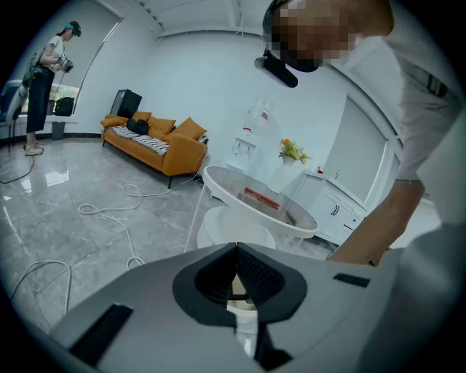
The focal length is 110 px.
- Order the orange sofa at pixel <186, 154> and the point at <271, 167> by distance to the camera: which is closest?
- The orange sofa at pixel <186, 154>.
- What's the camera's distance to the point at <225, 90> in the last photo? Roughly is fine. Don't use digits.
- One hundred twenty-three centimetres.
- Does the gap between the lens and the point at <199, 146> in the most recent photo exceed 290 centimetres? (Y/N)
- N.
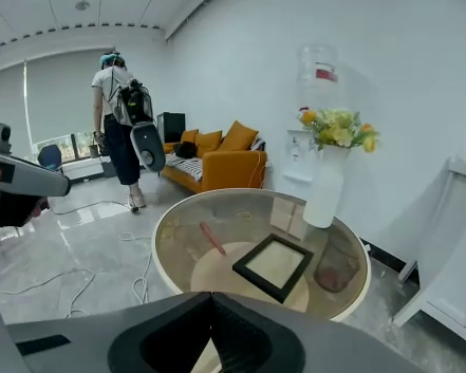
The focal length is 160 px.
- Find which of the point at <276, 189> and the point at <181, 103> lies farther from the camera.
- The point at <181, 103>.
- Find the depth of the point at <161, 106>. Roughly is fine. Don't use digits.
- Two hundred ninety-four centimetres.
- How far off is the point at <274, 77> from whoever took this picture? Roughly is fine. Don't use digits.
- One hundred thirty centimetres.
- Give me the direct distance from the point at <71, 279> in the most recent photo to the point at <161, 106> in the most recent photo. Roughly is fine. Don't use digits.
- Three hundred twenty-seven centimetres.
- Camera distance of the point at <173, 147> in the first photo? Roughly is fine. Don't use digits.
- Eighty-five centimetres.
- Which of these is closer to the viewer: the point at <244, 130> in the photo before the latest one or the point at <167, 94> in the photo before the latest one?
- The point at <244, 130> in the photo before the latest one.
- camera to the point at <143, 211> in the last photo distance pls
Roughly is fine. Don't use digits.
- One hundred thirty-six centimetres.
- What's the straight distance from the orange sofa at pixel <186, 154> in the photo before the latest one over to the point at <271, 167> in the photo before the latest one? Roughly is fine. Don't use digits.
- One hundred five centimetres.
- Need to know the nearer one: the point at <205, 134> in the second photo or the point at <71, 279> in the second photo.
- The point at <71, 279> in the second photo.
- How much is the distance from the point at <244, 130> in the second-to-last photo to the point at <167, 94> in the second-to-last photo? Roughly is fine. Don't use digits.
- One hundred fifty-five centimetres.
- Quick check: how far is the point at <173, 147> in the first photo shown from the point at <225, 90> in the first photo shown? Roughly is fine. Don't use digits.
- One hundred fifteen centimetres.
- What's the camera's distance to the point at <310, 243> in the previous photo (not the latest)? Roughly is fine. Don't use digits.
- One hundred eighteen centimetres.
